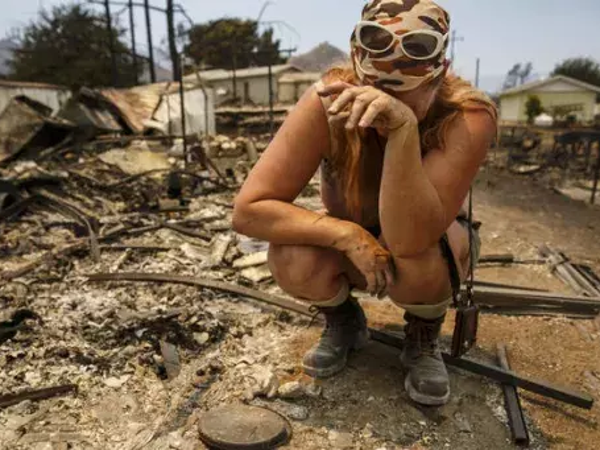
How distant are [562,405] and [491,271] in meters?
2.40

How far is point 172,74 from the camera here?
31070 mm

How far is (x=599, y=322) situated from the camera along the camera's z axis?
3.40m

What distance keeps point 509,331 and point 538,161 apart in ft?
54.3

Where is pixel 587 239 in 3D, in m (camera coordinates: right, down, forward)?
(4.10, 0.21, 6.80)

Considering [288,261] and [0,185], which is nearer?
[288,261]

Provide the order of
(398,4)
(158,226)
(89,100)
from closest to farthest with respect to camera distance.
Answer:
(398,4), (158,226), (89,100)

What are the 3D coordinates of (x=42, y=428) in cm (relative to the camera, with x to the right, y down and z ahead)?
(-120, 95, 223)

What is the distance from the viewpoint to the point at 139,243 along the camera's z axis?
17.8 feet

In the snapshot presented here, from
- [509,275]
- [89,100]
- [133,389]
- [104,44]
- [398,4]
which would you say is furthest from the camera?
[104,44]

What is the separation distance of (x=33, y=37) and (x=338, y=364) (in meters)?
41.1

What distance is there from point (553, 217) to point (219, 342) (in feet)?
25.2

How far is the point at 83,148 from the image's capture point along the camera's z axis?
485 inches

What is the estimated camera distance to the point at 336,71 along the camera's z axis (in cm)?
231

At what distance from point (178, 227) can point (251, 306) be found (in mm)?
2641

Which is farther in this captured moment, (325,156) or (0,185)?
(0,185)

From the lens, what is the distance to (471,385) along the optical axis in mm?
2567

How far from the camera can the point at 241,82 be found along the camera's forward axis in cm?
3877

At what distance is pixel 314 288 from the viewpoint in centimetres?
235

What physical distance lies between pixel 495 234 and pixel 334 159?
15.1 ft

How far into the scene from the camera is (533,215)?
8.69 metres

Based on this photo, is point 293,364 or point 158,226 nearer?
point 293,364

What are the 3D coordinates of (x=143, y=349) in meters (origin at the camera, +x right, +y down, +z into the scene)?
(-0.97, 0.76, 2.93)
